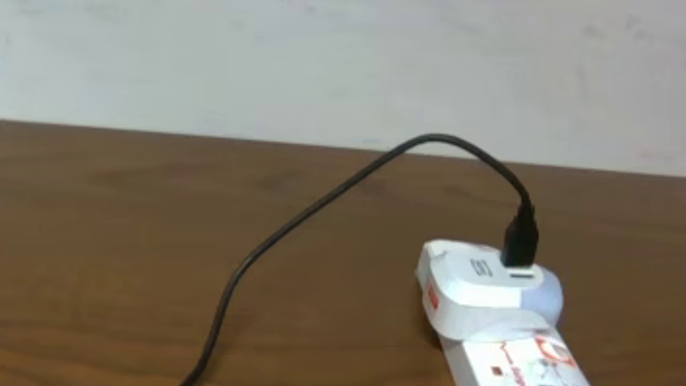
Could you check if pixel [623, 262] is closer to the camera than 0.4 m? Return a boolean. False
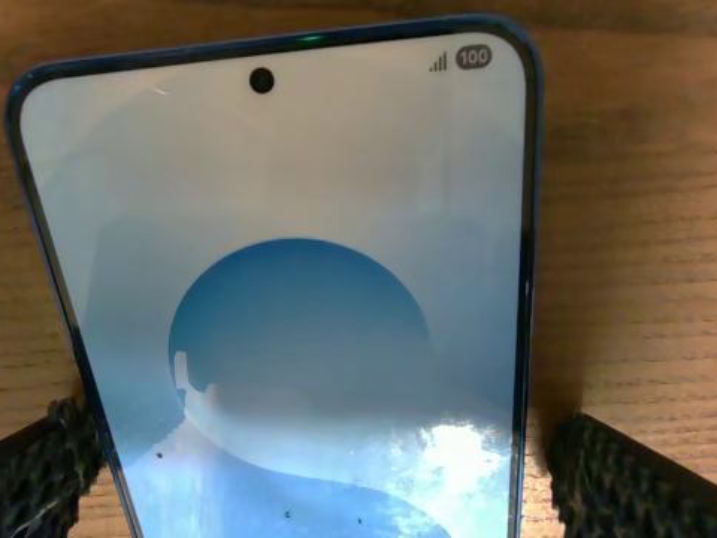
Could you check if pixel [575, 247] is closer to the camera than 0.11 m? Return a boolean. True
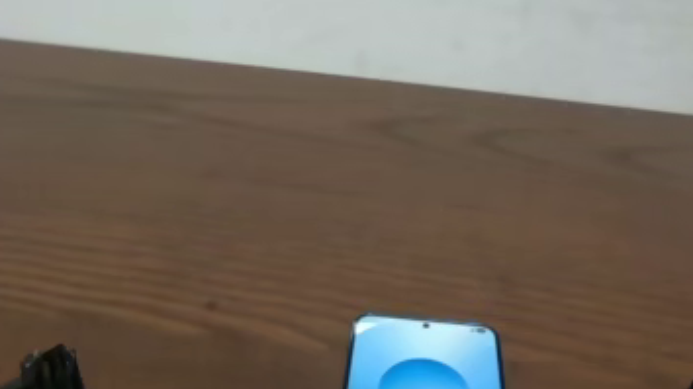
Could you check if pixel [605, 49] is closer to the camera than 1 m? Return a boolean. True
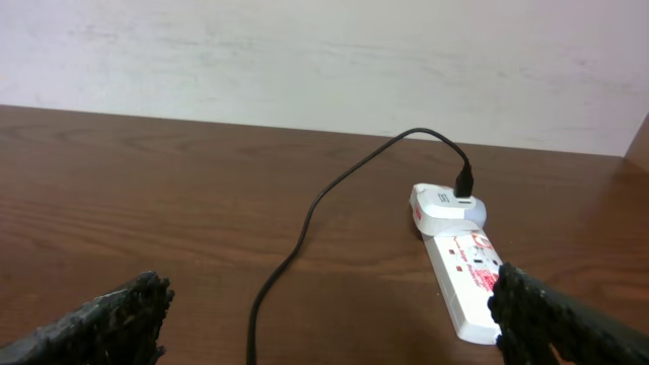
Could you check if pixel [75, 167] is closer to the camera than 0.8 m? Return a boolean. True
